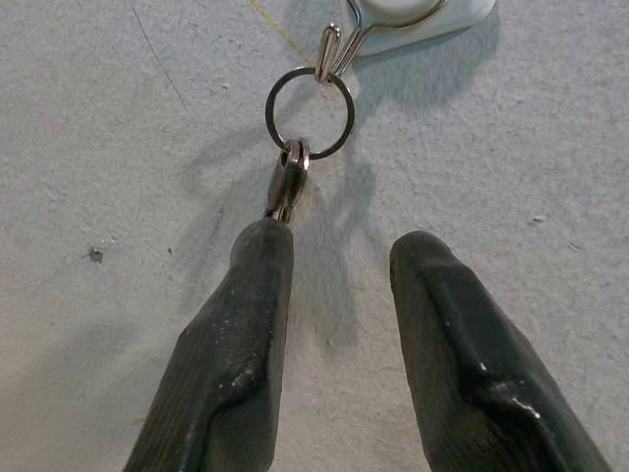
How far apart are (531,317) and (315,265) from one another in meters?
0.066

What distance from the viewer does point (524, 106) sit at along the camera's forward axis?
4.01 inches

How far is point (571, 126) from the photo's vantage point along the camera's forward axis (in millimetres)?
99

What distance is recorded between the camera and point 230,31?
0.419 ft

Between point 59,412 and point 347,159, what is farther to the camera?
point 59,412

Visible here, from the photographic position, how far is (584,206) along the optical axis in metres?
0.101

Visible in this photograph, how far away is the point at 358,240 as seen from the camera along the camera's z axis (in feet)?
0.415

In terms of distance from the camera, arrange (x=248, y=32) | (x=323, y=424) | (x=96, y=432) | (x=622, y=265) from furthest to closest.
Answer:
(x=96, y=432) → (x=323, y=424) → (x=248, y=32) → (x=622, y=265)

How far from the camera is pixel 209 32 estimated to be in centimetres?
13.1

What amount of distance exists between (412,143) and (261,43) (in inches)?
2.23

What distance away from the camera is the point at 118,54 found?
145 mm

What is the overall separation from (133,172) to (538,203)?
140 millimetres

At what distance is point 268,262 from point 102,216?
0.113m

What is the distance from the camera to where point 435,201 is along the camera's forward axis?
0.115 m

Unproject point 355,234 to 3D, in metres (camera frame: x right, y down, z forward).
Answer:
(0.013, 0.001, 0.126)

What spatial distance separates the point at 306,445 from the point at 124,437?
95mm

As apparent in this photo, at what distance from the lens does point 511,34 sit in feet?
0.327

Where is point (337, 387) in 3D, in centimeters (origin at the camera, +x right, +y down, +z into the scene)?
(0.9, 5.5, 14.1)

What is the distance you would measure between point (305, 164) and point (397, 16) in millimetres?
48

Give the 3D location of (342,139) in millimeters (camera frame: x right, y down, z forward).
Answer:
(9, -28, 121)

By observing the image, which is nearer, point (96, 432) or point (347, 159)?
point (347, 159)

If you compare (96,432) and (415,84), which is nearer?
(415,84)

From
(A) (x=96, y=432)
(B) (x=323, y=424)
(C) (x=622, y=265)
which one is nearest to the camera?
(C) (x=622, y=265)
